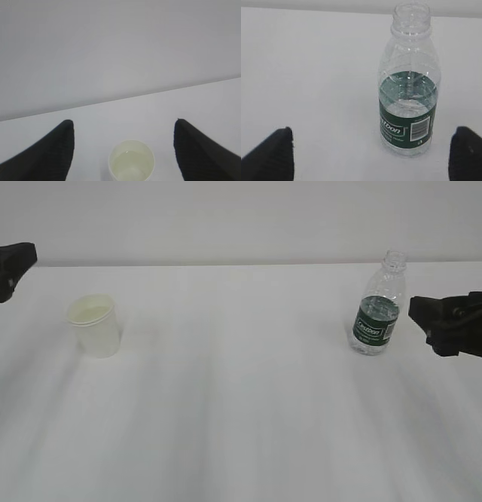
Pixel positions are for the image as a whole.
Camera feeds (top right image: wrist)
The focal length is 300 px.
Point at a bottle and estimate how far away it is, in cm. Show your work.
Pixel: (409, 89)
Opposite edges: (378, 77), (440, 80)
Apparent size = sqrt((440 - 378)**2 + (80 - 77)**2) = 62 px
Physical size ~ 5.5 cm
Depth = focal length * physical size / apparent size = 300 * 5.5 / 62 = 26.6 cm
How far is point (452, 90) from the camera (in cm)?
40.2
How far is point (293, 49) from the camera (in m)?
0.488
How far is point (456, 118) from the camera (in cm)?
36.8
